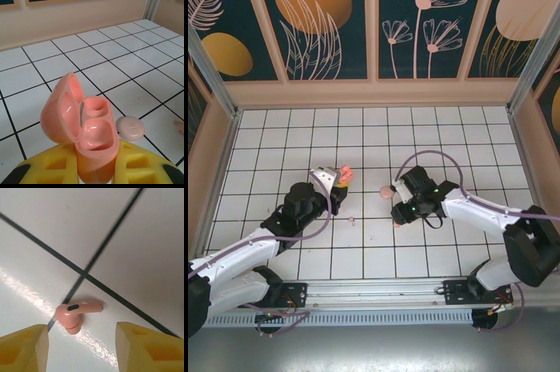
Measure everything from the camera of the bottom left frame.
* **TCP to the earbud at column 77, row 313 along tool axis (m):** 0.04
